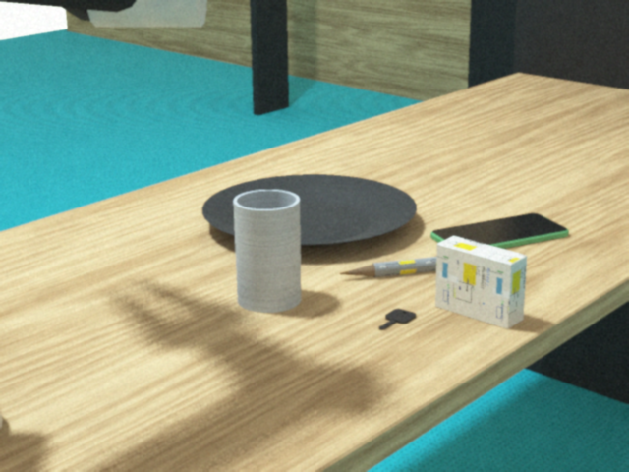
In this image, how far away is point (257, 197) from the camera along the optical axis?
1.14 meters

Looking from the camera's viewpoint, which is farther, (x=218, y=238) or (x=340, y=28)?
(x=340, y=28)

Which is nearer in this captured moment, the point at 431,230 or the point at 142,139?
the point at 431,230

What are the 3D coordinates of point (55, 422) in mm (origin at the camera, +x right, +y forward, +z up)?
(-213, 917, -153)

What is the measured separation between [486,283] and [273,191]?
0.773 ft

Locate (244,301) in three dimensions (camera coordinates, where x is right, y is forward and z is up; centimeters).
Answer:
(-7.1, 112.3, -6.6)

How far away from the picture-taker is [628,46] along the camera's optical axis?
1984 millimetres

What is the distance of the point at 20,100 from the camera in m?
4.64

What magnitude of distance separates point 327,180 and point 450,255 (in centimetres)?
39.3

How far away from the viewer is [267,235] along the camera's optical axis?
108.7 centimetres

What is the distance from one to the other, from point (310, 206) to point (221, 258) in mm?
194

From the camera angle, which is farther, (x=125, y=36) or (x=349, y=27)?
(x=125, y=36)

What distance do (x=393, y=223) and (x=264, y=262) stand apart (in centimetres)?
25.9

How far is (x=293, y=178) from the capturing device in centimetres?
146.2

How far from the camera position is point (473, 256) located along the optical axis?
107.5 centimetres

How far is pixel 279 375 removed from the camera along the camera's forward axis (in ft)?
3.25

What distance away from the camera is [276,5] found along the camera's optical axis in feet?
14.07

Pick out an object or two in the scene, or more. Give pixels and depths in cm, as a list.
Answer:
- plate (324, 206): 140.6 cm
- box (481, 281): 107.8 cm
